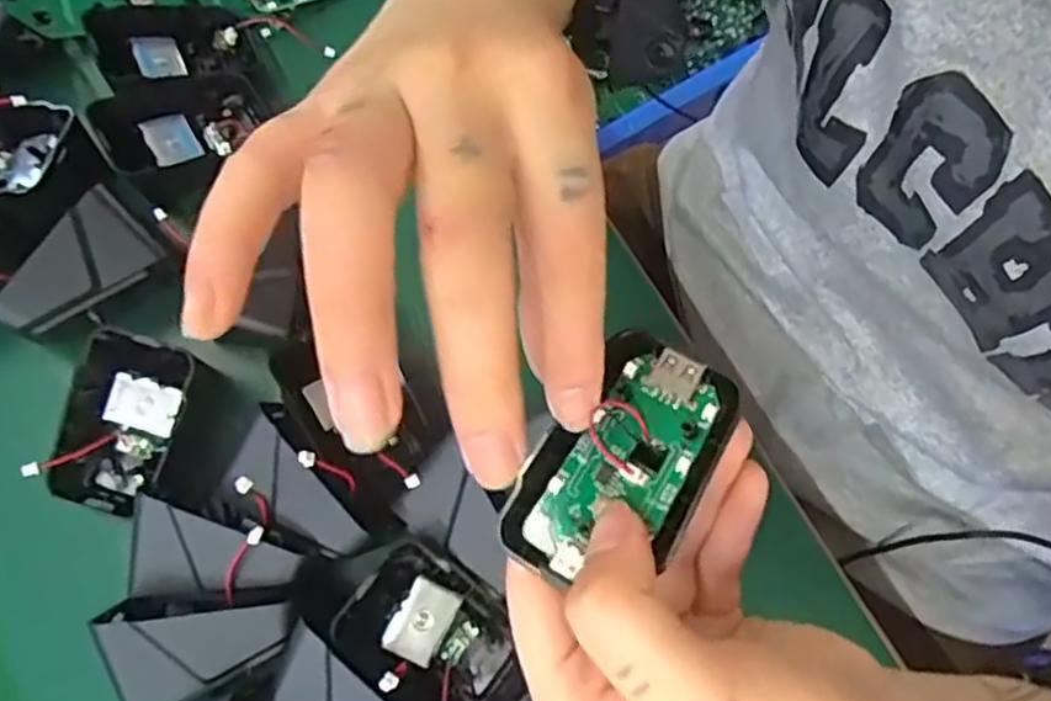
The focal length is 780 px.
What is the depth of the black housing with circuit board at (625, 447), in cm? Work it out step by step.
Endpoints: (683, 352), (555, 585)
True size ≈ 7.1 cm
Size in the image = √((683 - 555)² + (585 - 352)²) = 266 px
Depth = focal length · true size / size in the image = 780 · 7.1 / 266 = 20.8 cm
